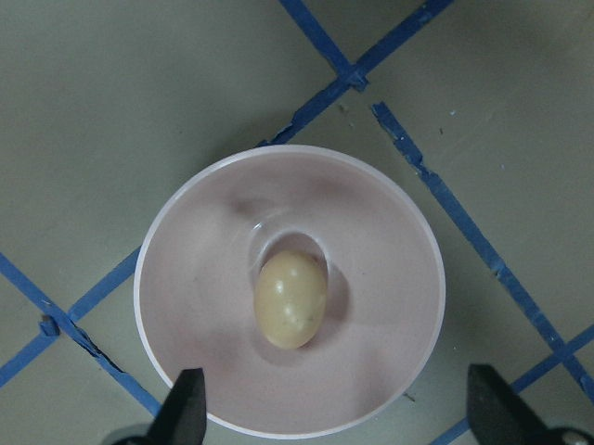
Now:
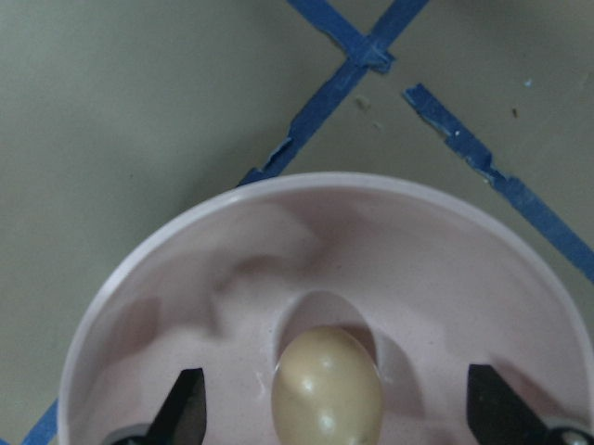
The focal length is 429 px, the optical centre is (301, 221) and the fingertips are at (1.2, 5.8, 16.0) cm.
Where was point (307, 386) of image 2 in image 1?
[279, 286]
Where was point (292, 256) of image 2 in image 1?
[282, 202]
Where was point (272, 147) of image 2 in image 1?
[279, 128]
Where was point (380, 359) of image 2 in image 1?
[329, 280]
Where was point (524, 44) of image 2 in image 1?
[454, 87]
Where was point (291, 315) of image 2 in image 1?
[275, 243]
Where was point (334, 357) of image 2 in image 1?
[299, 269]
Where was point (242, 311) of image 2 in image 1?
[245, 233]
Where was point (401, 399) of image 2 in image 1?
[339, 309]
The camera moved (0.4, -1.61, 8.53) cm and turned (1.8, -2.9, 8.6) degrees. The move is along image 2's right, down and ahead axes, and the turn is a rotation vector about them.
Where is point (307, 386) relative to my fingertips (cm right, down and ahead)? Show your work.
Same point in image 1: (279, 286)
Lens distortion: small
Without the rotation = (279, 286) rotated by (-1.8, 2.9, -8.6) degrees = (312, 301)
Parallax in y = 301 - 386 = -85 px
Pixels from centre = 301 - 221 = 80 px
Depth = (focal length * move down - pixels from centre * move ahead) / parallax = (429 * (-1.61) - 80 * 8.53) / (-85) = (-690.69 - 682.4) / (-85) = -1373.09 / (-85) = 16.2 cm
Right of the camera = (x - centre x) * depth / focal length = (307 - 301) * 16.2 / 429 = 0.2 cm
Down from the camera = (y - centre y) * depth / focal length = (386 - 221) * 16.2 / 429 = 6.2 cm
Offset = (right, down, depth) - fingertips = (0.2, 6.2, 16.2) - (1.2, 5.8, 16.0) = (-1.0, 0.4, 0.2) cm
Between the fingers? yes
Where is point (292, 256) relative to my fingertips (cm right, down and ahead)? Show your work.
Same point in image 1: (282, 202)
Lens distortion: small
Without the rotation = (282, 202) rotated by (-1.8, 2.9, -8.6) degrees = (302, 217)
Parallax in y = 217 - 256 = -39 px
Pixels from centre = 217 - 221 = -4 px
Depth = (focal length * move down - pixels from centre * move ahead) / parallax = (429 * (-1.61) - (-4) * 8.53) / (-39) = (-690.69 - (-34.12)) / (-39) = -656.57 / (-39) = 16.8 cm
Right of the camera = (x - centre x) * depth / focal length = (292 - 301) * 16.8 / 429 = -0.4 cm
Down from the camera = (y - centre y) * depth / focal length = (256 - 221) * 16.8 / 429 = 1.4 cm
Offset = (right, down, depth) - fingertips = (-0.4, 1.4, 16.8) - (1.2, 5.8, 16.0) = (-1.6, -4.4, 0.8) cm
Between the fingers? no
